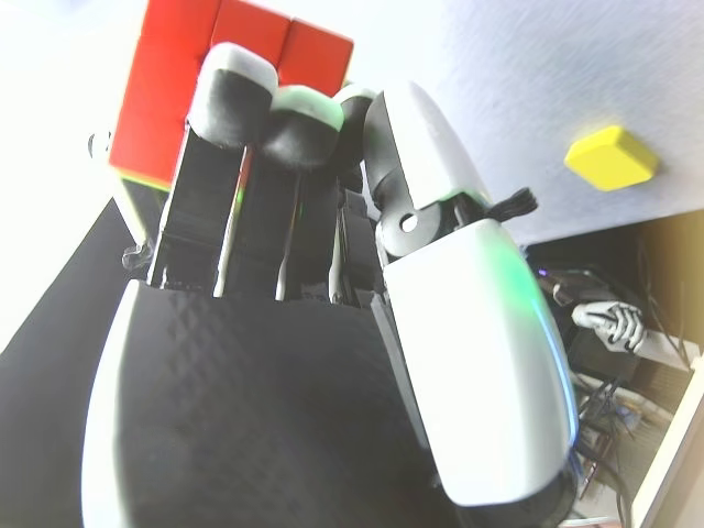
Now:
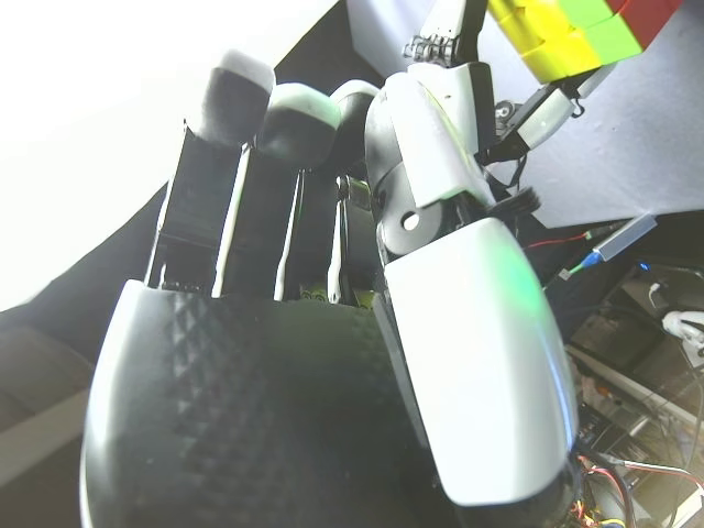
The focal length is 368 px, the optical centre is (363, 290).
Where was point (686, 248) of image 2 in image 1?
[572, 251]
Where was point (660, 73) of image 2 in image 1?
[492, 135]
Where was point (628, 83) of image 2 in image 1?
[469, 145]
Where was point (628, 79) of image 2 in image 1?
[468, 142]
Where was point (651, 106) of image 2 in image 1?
[495, 161]
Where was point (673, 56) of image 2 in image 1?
[498, 122]
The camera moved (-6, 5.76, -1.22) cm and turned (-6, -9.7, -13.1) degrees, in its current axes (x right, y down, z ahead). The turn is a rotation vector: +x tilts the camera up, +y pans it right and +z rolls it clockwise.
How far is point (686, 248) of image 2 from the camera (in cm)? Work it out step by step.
Same point in image 1: (572, 251)
Lens distortion: too large to triangulate
Depth by eye ≈ 98.6 cm
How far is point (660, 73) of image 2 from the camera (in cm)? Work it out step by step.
Same point in image 1: (492, 135)
Lens distortion: too large to triangulate
Depth by eye ≈ 35.4 cm
